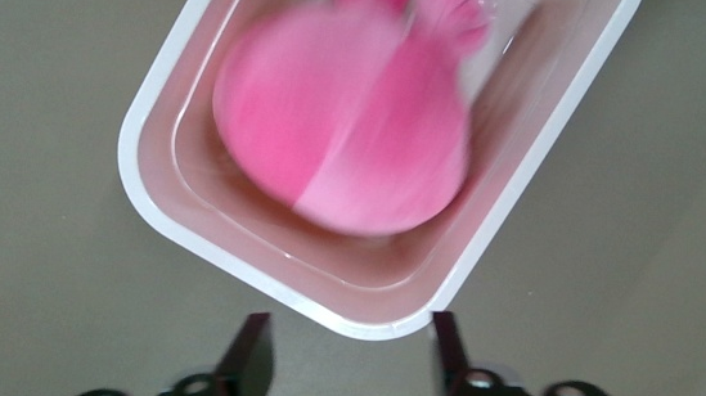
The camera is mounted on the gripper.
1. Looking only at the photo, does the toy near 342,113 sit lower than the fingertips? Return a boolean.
false
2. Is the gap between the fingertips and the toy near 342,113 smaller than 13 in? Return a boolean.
true
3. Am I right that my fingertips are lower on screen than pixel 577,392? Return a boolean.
false
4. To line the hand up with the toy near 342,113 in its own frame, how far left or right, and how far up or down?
left 0.6 in; up 2.6 in
